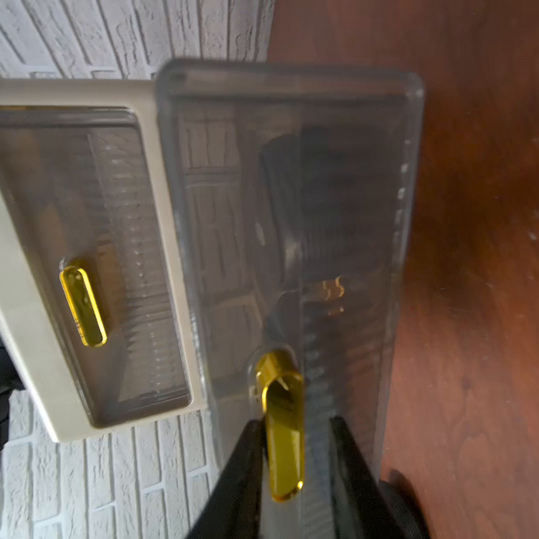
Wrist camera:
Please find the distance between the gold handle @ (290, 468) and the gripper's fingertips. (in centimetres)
0.9 centimetres
